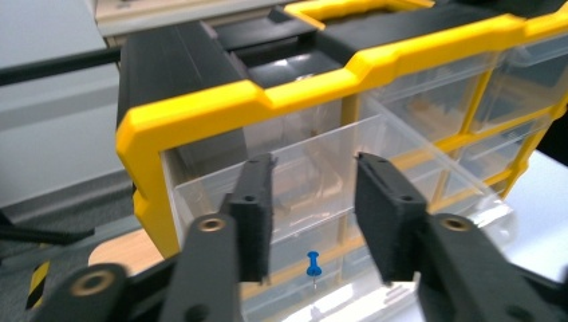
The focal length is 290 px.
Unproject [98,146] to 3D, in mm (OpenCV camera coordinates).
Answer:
(-863, -63, 1349)

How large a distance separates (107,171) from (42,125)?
33.8 centimetres

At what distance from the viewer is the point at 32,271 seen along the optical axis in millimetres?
1185

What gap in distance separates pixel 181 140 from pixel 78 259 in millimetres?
1418

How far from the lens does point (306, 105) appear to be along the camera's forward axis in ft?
0.514

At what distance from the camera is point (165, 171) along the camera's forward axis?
13.3 cm

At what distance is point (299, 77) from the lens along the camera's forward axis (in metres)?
0.172

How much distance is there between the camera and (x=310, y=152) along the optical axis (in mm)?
151

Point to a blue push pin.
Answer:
(312, 263)

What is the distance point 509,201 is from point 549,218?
0.051m

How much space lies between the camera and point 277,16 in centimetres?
24.8

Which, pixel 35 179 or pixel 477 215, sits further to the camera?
pixel 35 179

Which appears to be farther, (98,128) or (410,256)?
(98,128)

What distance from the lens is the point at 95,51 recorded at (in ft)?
2.885

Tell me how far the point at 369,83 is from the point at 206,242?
136 mm

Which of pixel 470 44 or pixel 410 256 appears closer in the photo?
pixel 410 256

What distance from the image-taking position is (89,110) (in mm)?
1242

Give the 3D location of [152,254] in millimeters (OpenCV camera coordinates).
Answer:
(-198, 142, 438)
